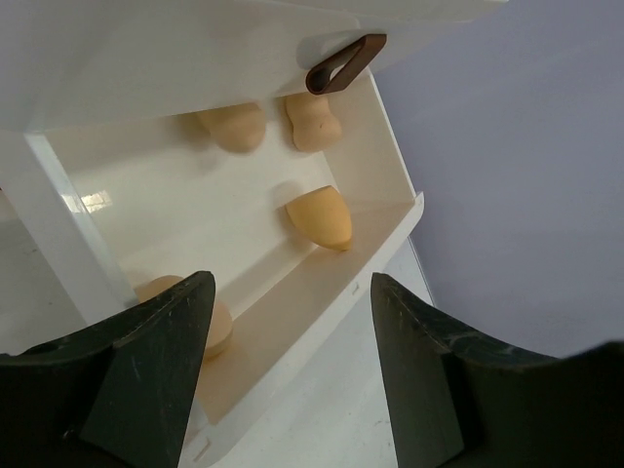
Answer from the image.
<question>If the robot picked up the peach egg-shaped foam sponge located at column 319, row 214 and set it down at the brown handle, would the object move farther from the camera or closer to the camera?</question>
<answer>closer</answer>
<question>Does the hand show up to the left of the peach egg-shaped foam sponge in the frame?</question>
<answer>yep</answer>
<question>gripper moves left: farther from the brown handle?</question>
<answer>yep</answer>
